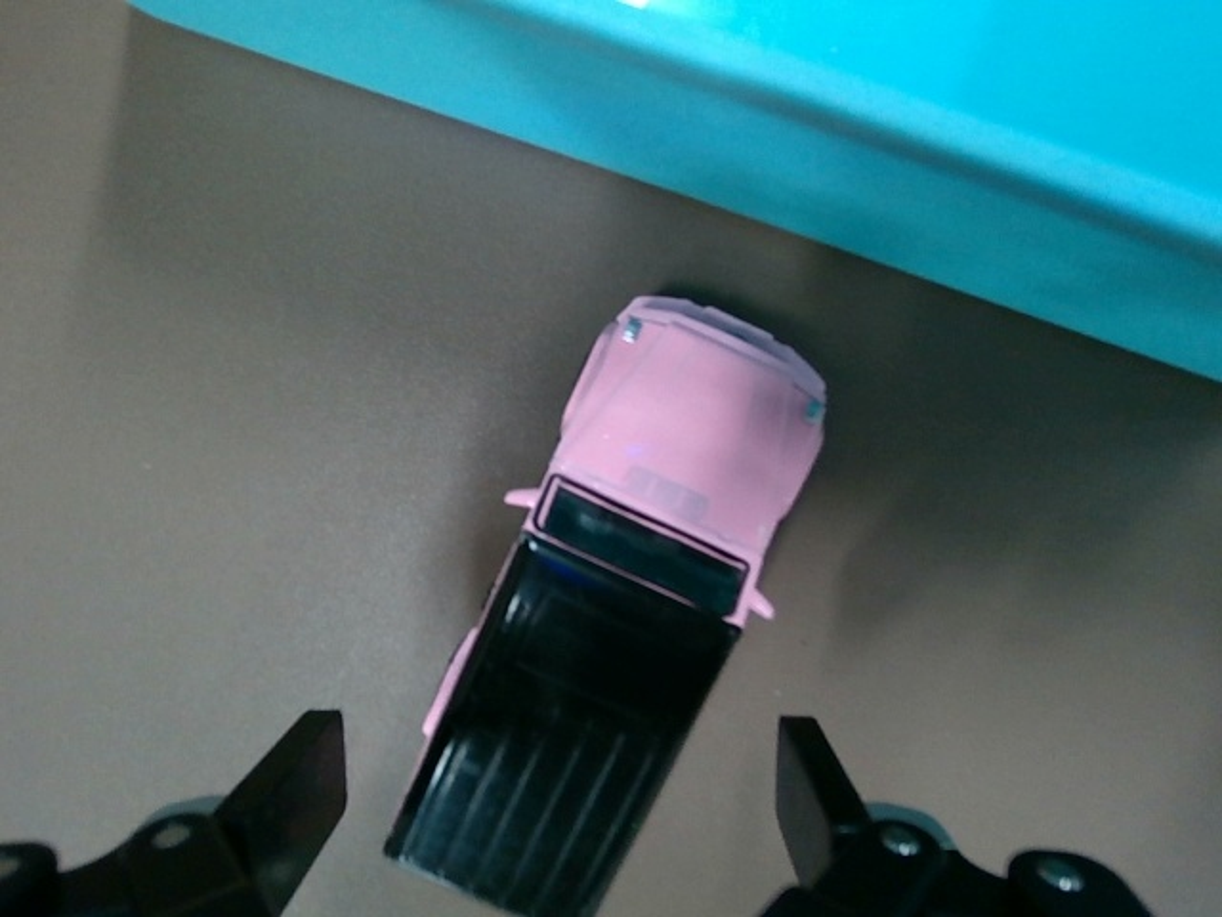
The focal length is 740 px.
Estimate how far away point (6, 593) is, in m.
0.183
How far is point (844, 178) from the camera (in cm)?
10.4
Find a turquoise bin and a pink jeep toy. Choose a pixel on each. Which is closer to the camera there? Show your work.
Turquoise bin: pixel (1020, 153), depth: about 7.8 cm
Pink jeep toy: pixel (621, 600), depth: about 12.9 cm
Comparison: 7.8 < 12.9
Answer: turquoise bin
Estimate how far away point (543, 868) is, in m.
0.135
